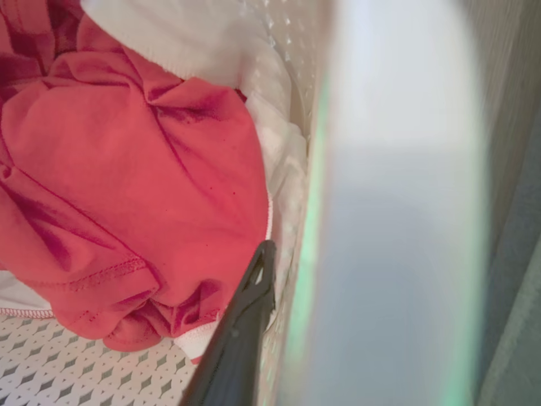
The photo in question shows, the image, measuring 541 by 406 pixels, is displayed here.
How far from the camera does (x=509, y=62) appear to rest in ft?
0.685

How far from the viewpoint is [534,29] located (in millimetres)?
200

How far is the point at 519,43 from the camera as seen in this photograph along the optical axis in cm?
20.4

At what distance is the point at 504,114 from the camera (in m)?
0.215

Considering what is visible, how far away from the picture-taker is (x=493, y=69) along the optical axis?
0.715 ft

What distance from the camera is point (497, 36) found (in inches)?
8.32
